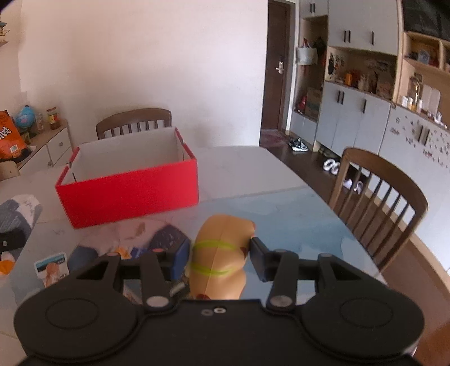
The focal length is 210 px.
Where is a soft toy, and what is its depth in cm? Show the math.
Position in the image: (222, 241)
Edge pixels: (192, 253), (244, 262)
Size in the image = sqrt((244 - 192)**2 + (262 - 253)**2) = 53 px
Actual size ~ 3.3 cm
Depth = focal length * actual size / size in the image = 210 * 3.3 / 53 = 13.1 cm
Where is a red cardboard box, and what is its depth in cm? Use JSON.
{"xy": [138, 174], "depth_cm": 34.7}
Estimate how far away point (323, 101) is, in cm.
216.2
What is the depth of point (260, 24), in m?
0.974
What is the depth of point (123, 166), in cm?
53.5
